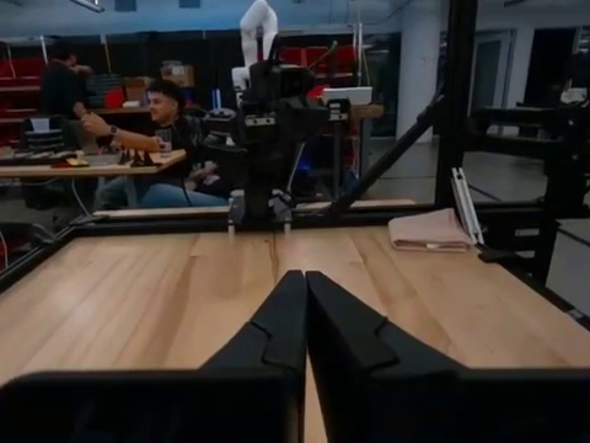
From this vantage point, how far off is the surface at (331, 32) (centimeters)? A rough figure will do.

425 centimeters

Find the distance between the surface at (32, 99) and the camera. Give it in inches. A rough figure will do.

147 inches

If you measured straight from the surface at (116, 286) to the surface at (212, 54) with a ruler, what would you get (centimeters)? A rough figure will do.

420 centimeters

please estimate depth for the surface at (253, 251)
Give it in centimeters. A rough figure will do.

67 centimeters

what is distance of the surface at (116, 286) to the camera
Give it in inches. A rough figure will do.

22 inches

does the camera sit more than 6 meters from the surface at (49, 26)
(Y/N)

N

